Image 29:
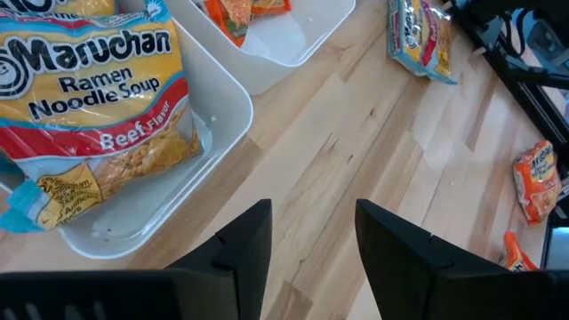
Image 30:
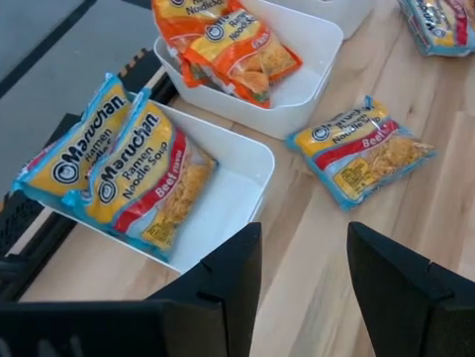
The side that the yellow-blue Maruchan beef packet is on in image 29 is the right.
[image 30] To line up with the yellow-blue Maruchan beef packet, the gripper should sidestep left.
